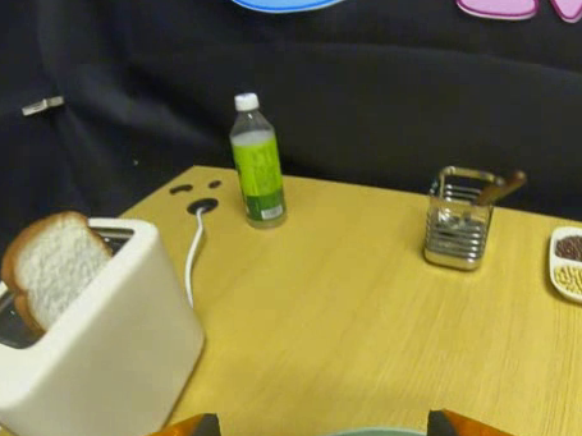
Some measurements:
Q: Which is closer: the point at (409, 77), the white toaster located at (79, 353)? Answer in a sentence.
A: That would be the white toaster located at (79, 353).
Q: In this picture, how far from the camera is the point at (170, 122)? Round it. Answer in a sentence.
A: That's 34 inches.
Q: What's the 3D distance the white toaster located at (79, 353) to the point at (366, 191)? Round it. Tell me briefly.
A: Roughly 22 inches in a straight line.
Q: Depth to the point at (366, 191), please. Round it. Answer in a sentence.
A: It's roughly 28 inches from the lens.
